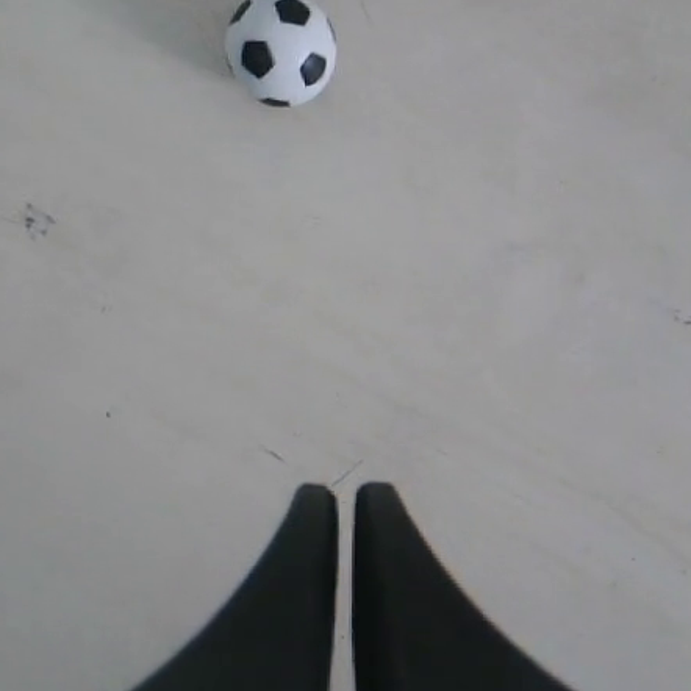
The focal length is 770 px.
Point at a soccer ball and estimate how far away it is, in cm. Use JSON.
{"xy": [282, 49], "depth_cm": 23.5}
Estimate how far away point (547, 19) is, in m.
0.27
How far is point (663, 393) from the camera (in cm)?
26.7
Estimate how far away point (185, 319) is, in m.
0.27
